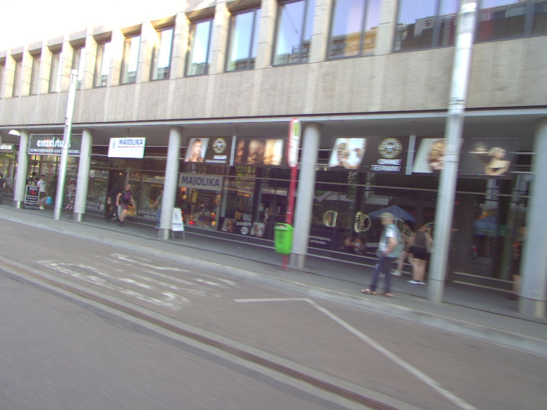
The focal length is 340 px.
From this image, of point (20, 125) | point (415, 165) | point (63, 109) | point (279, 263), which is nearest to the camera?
point (415, 165)

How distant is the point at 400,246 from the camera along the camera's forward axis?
21.9 feet

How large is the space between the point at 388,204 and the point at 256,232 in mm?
7479

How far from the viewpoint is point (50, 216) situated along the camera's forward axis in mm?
14894

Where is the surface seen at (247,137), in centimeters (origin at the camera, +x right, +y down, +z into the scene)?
(-80, -197, 1032)

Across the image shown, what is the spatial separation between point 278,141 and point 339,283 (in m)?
4.31

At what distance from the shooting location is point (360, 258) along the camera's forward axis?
456 inches

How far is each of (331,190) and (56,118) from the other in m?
13.6

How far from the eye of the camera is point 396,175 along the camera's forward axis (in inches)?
327

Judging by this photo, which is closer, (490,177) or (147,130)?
(490,177)

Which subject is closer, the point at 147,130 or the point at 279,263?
the point at 279,263

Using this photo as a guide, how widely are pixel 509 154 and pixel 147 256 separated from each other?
28.2 ft

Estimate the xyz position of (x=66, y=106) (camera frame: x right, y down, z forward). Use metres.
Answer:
(-8.86, -4.05, 14.20)

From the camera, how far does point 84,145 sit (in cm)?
1391

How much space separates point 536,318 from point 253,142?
774cm

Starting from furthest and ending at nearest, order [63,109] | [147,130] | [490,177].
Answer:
[63,109]
[147,130]
[490,177]

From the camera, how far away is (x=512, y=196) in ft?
32.2

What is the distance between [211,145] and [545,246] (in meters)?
8.79

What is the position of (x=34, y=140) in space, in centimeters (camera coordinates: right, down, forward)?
(-1164, -301, 1600)

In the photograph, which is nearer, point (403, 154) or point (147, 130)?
point (403, 154)

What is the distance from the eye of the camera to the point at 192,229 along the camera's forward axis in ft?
49.4

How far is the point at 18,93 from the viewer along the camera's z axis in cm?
1736

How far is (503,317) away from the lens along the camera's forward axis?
6457 millimetres
